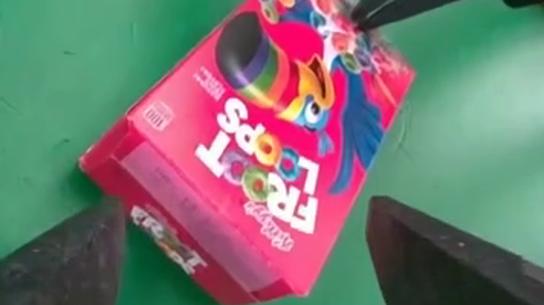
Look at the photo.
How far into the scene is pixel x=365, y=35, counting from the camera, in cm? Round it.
20 centimetres
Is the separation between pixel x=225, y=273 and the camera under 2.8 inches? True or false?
false
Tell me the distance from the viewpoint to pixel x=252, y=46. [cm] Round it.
15 centimetres
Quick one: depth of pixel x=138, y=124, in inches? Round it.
5 inches
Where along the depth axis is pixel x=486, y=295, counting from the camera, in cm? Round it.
7 centimetres
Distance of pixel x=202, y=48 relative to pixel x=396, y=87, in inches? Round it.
4 inches
